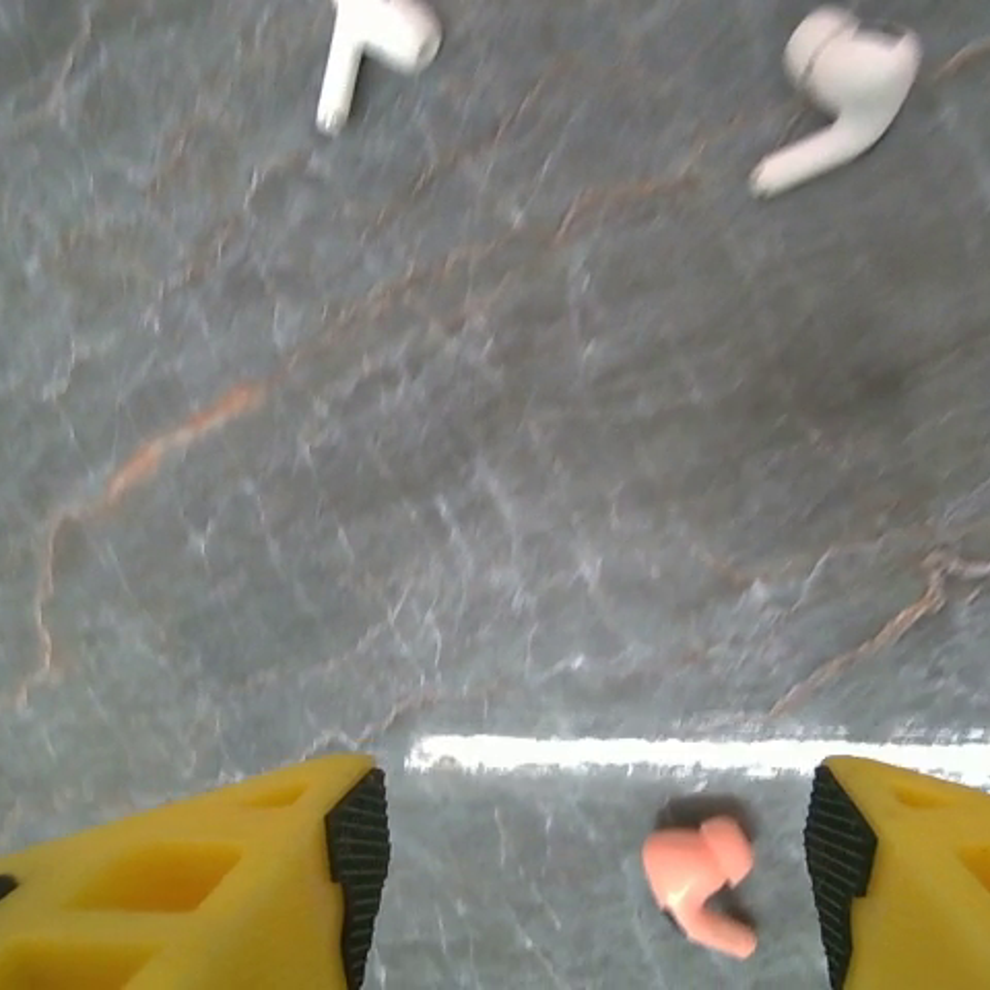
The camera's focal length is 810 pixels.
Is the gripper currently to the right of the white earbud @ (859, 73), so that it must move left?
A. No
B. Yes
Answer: A
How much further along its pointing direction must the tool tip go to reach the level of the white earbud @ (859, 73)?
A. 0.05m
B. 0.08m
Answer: B
